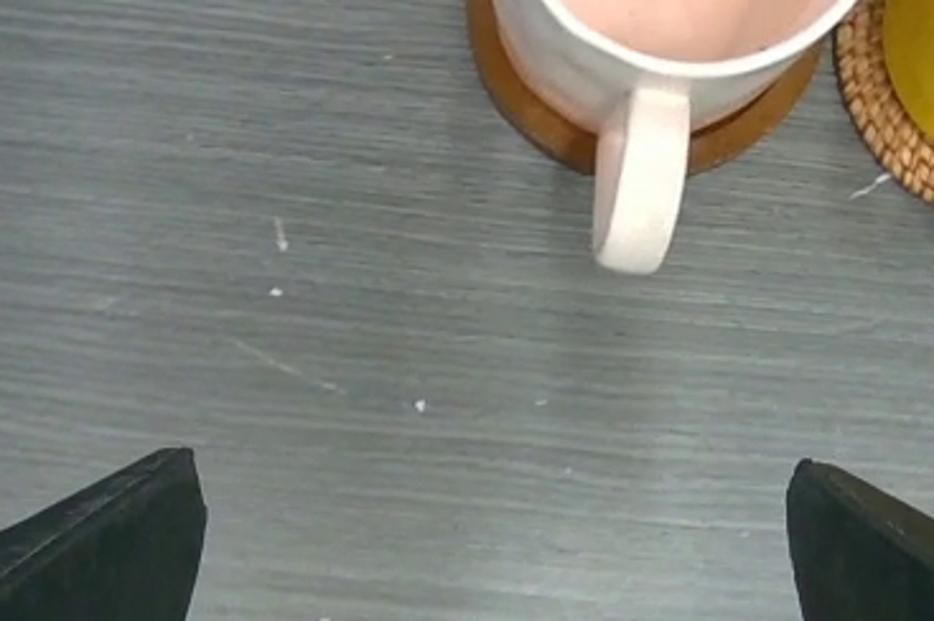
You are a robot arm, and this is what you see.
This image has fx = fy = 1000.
Lining my fingers up with the woven coaster seen at (927,171) takes a sideways move of 5.1 inches to the right.
To line up with the pale pink cup seen at (645,103), the gripper must shift right.
Depth-wise, along the approach, the pale pink cup seen at (645,103) lies in front of the fingers by 4.0 inches.
